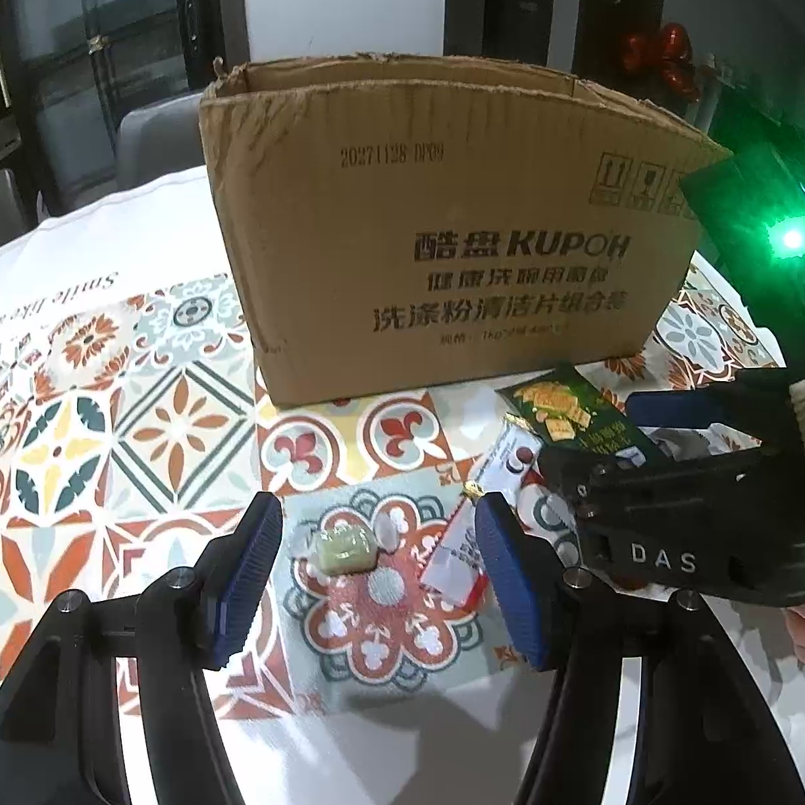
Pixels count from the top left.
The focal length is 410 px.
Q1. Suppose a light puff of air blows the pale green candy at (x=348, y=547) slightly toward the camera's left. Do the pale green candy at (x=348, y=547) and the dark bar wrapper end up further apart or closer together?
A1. further apart

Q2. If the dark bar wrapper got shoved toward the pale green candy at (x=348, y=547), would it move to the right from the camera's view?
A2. no

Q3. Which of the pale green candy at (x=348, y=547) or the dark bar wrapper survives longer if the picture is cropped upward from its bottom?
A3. the dark bar wrapper

